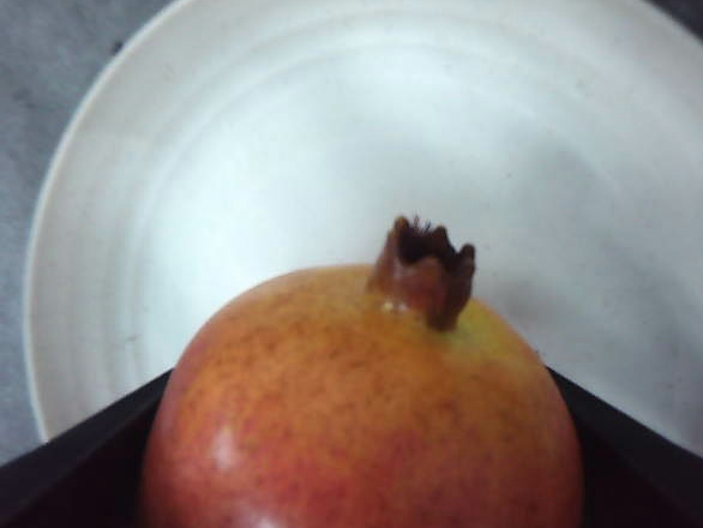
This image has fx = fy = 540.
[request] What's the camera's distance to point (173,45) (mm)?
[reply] It's about 139 millimeters away.
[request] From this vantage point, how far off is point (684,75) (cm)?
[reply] Roughly 11.2 centimeters.
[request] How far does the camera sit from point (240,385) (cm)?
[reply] Close to 7.8 centimeters.
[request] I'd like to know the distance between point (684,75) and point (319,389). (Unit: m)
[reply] approx 0.100 meters
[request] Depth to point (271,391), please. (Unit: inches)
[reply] Its depth is about 3.0 inches.
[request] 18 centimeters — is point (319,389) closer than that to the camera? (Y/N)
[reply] Y
